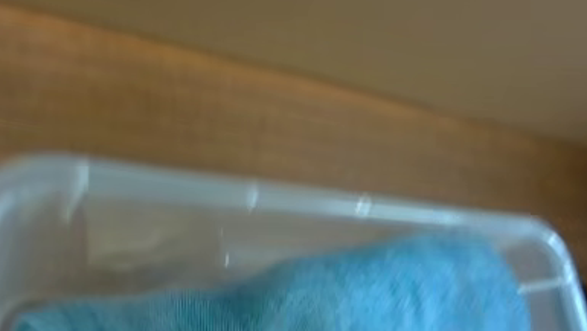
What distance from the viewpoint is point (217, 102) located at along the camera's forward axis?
0.354 m

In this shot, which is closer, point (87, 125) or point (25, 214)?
point (25, 214)

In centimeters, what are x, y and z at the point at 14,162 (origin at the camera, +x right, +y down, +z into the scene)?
(-15.2, -0.2, 25.5)

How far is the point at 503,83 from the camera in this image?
479 mm

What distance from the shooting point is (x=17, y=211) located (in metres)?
0.127

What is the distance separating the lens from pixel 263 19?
34.4 cm

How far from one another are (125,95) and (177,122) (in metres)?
0.038

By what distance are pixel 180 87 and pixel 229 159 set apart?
60 mm

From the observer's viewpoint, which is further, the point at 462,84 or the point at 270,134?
the point at 462,84

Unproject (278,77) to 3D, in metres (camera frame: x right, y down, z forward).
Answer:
(-0.013, -0.069, 0.399)

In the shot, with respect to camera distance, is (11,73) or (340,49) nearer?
(11,73)

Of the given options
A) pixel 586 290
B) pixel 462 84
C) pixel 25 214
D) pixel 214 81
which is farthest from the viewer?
pixel 586 290

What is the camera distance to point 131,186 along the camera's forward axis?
0.153 meters

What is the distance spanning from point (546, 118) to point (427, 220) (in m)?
0.407

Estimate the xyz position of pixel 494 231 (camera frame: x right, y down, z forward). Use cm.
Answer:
(9.5, 3.2, 24.6)

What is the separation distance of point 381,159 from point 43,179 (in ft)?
1.084

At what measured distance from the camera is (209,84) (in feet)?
1.170

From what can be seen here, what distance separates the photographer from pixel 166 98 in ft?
1.082

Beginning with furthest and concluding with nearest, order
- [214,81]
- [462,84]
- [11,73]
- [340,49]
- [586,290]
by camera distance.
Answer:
1. [586,290]
2. [462,84]
3. [340,49]
4. [214,81]
5. [11,73]

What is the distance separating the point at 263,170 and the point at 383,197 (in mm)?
114

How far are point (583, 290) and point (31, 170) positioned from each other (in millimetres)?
556

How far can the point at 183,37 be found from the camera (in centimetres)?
34.8

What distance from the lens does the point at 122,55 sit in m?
0.323
